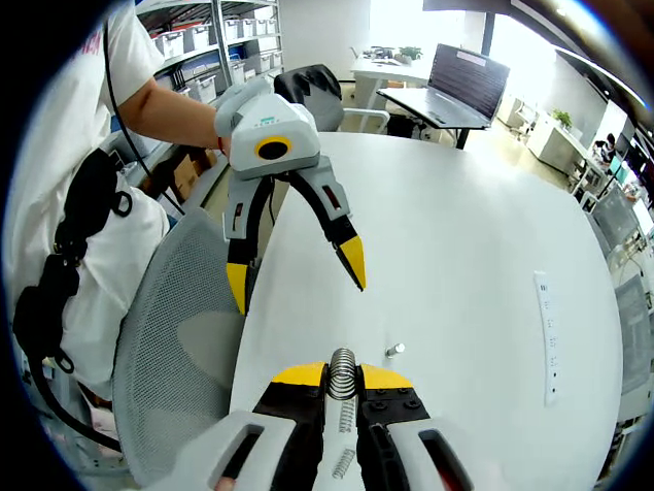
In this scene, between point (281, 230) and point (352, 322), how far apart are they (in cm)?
21.3

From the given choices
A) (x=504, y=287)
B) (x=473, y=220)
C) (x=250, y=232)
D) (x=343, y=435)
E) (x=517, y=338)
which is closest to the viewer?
(x=250, y=232)

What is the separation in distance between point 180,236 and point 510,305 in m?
0.559

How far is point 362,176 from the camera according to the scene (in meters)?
0.477

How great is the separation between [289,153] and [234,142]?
1.72 inches

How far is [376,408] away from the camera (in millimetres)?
58

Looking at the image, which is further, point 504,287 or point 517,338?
point 504,287

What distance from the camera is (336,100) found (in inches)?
41.34

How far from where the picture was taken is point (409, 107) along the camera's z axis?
0.524 metres

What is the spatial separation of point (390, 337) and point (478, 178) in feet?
1.617

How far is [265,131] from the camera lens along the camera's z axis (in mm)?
130

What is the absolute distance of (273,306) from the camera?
32.2 centimetres

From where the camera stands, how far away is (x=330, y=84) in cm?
96.3

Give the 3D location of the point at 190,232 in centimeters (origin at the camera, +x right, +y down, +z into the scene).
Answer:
(-20.1, -2.2, 27.4)

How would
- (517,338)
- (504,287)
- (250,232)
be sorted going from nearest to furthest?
(250,232), (517,338), (504,287)

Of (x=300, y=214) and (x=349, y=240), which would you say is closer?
(x=349, y=240)

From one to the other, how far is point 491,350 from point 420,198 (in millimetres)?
334

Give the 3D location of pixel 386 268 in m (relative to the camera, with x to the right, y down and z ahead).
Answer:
(0.098, 0.038, 0.346)

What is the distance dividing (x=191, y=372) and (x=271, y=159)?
317 millimetres

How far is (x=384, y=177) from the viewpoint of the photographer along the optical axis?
47.3 centimetres

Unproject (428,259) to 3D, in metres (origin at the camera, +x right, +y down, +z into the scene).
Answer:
(0.177, 0.023, 0.349)

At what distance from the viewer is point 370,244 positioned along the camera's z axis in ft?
1.225

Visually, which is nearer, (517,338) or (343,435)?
(343,435)
